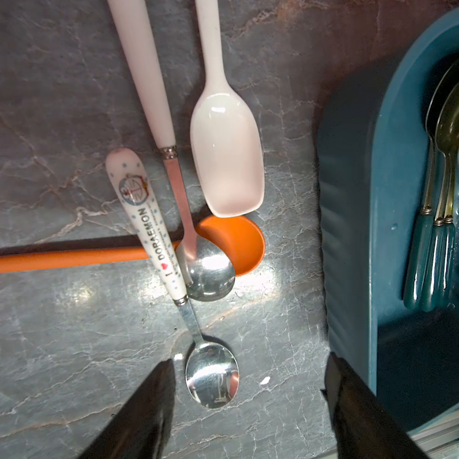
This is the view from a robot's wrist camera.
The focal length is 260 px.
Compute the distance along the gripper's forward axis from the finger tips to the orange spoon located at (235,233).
7.4cm

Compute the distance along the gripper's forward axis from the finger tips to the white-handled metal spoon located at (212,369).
5.7cm

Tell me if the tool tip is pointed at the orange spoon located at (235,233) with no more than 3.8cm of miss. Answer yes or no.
yes

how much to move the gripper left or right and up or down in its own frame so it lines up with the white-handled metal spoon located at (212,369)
left by 2.8cm / down by 7.8cm

